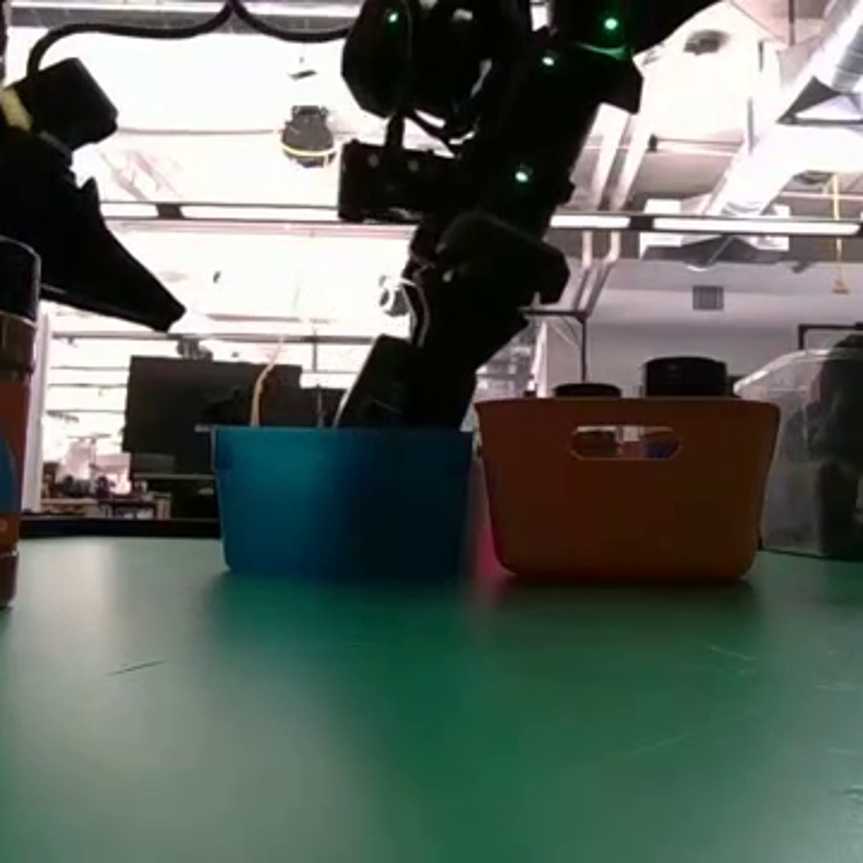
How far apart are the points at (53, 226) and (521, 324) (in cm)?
22.2
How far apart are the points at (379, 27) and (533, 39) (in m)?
0.080
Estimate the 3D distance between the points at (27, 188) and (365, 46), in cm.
17.7
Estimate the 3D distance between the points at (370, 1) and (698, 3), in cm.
17.7
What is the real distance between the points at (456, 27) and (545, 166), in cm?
8.4
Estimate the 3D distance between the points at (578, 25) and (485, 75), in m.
0.056
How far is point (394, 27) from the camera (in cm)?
40.0
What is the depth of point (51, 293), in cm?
44.9
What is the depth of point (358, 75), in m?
0.420
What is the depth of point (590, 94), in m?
0.400
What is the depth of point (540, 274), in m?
0.333
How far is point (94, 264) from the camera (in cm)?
39.2
